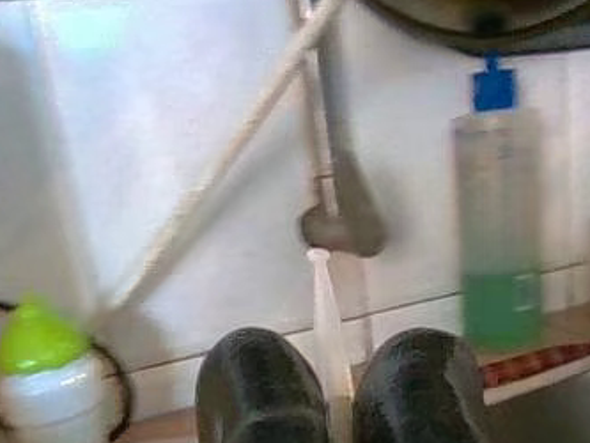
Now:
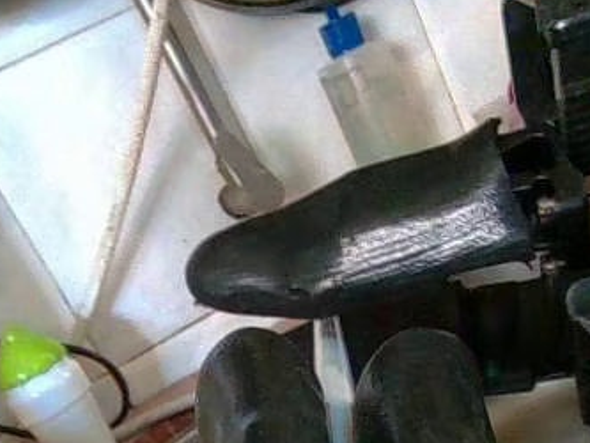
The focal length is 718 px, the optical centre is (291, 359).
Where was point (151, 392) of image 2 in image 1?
[158, 411]
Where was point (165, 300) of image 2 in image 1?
[204, 313]
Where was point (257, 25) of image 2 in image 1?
[406, 46]
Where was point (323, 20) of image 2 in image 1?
[478, 66]
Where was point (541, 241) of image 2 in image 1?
moved
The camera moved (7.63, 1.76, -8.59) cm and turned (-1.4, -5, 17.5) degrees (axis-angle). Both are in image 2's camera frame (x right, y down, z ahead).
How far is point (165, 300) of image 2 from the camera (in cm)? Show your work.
Same point in image 1: (204, 313)
Lens distortion: small
Without the rotation = (204, 313) rotated by (1.4, 5, -17.5) degrees = (254, 315)
Shift in x = 254 - 165 = 89 px
Pixels from centre = 254 - 291 = -37 px
Depth = (focal length × move right - pixels from centre × move ahead) / shift = (718 × 7.63 - (-37) × (-8.59)) / 89 = (5478.34 - 317.83) / 89 = 5160.51 / 89 = 58.0 cm
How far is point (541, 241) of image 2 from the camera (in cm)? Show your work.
Same point in image 1: it moved, so can't triangulate
Depth ≈ 11.3 cm
